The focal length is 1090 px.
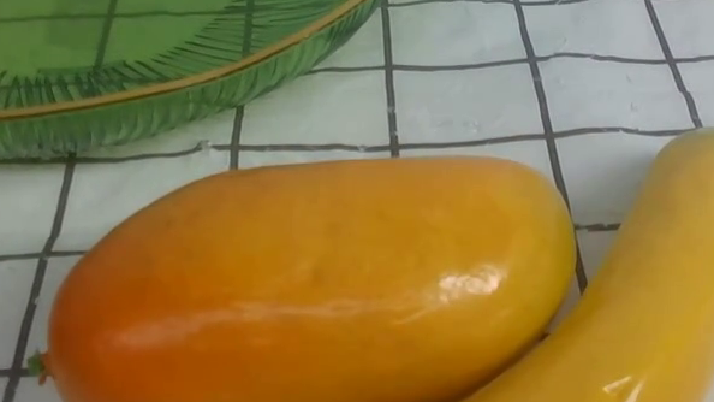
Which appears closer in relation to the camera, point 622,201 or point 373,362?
point 373,362

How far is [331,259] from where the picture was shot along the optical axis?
9.17 inches

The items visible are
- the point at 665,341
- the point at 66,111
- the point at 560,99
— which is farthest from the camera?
the point at 560,99

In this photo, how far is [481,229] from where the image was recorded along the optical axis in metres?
0.239

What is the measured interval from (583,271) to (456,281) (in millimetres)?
77

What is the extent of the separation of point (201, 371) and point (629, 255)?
0.333 ft

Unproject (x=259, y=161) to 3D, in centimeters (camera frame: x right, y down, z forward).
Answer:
(-3.0, -1.2, 34.1)

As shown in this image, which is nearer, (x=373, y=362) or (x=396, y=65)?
(x=373, y=362)

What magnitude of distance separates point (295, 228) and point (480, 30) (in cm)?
17.2

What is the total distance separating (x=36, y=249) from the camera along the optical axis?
32.0cm

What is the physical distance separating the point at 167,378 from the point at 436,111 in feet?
0.514

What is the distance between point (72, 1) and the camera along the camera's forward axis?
1.360ft

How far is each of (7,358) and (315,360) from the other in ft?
0.343

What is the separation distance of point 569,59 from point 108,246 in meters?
0.187

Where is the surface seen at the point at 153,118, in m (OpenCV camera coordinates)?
(-0.060, -0.024, 0.331)

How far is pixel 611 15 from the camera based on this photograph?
388 mm

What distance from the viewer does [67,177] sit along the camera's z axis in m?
0.343

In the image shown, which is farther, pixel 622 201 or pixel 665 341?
pixel 622 201

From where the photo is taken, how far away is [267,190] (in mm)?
251

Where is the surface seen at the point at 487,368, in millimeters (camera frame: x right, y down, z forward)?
(28, 37, 236)

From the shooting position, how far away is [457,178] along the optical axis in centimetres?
25.2

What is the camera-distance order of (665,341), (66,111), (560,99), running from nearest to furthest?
1. (665,341)
2. (66,111)
3. (560,99)

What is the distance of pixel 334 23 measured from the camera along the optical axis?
0.344 metres
